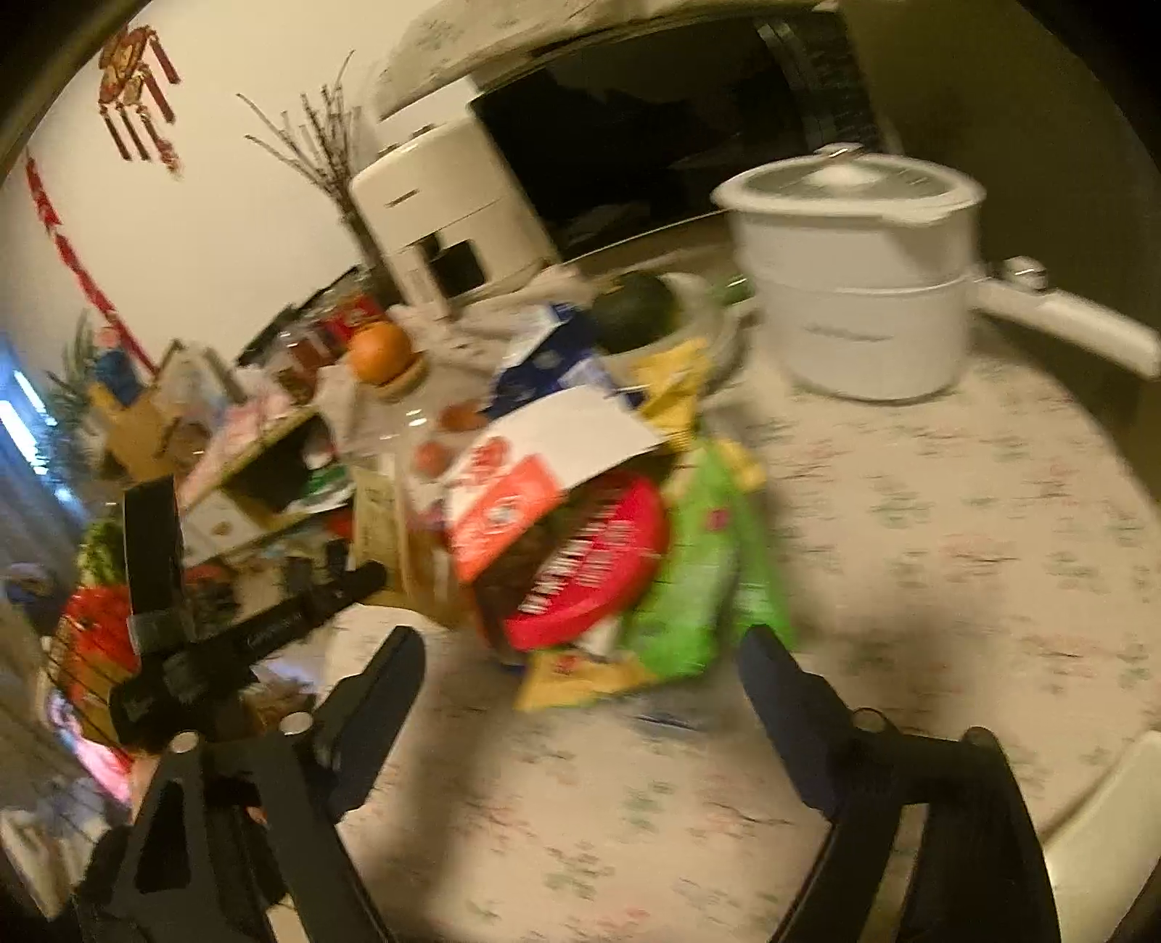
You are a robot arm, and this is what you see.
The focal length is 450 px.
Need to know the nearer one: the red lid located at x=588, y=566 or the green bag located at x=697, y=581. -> the green bag
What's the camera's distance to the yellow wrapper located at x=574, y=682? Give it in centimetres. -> 22.3 centimetres
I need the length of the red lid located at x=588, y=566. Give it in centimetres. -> 11.3 centimetres
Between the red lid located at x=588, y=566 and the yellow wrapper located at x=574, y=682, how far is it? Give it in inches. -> 2.5 inches
